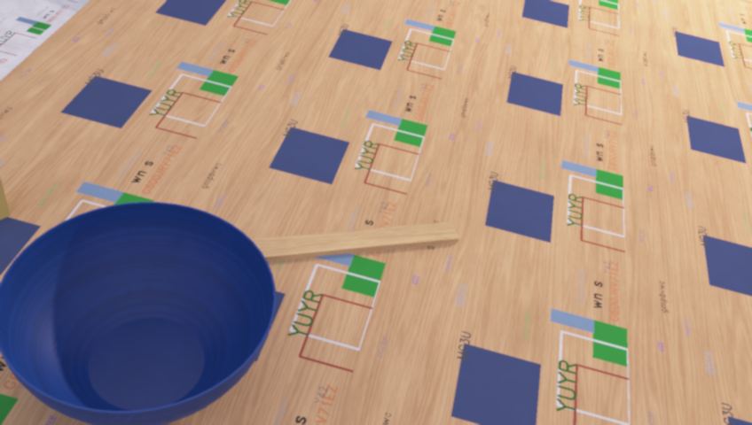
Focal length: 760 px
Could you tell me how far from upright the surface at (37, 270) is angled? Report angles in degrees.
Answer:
19°.
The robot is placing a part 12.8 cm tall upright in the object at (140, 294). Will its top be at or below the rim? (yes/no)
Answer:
No.
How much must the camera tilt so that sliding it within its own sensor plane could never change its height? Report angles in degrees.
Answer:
47°.
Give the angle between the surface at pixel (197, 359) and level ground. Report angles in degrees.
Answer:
0°.
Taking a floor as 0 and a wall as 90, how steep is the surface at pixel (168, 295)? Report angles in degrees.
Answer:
46°.
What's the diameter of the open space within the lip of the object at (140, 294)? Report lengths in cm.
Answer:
17.5 cm.
